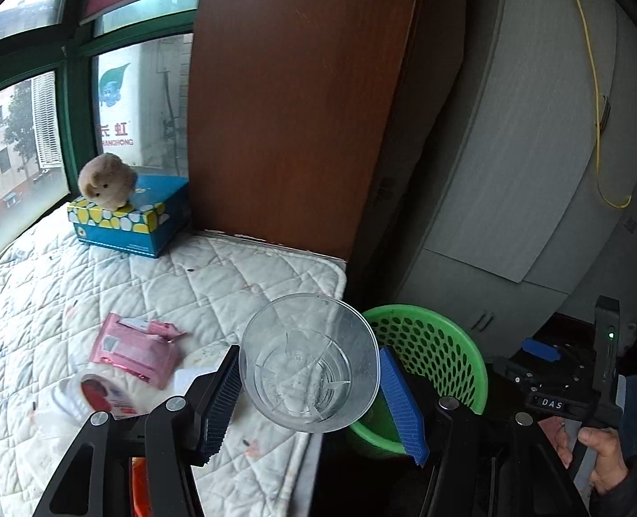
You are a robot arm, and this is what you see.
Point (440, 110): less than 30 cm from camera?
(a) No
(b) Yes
a
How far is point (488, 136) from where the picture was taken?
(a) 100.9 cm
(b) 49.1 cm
b
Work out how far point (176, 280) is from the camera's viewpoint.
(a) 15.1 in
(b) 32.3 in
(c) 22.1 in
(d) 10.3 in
a
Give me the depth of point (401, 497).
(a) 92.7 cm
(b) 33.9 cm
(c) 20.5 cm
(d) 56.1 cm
b
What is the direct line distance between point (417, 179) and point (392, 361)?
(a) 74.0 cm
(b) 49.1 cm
a
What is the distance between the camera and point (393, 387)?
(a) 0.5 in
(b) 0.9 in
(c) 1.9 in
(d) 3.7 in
d
